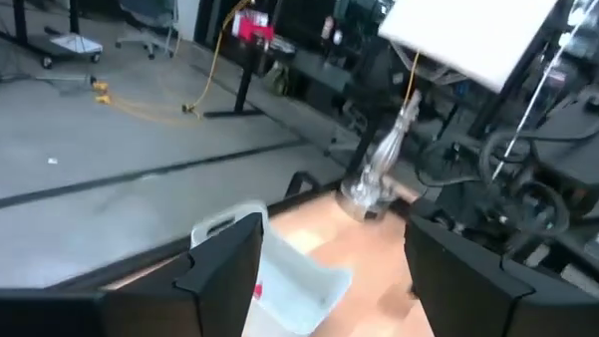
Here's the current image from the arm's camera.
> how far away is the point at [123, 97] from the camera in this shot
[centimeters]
roughly 277.1 cm
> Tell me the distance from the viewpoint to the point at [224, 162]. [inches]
roughly 95.4 in
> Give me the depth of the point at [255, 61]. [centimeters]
roughly 313.5 cm
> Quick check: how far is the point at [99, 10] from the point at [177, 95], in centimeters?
roughly 198.6 cm
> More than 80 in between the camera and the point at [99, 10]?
yes
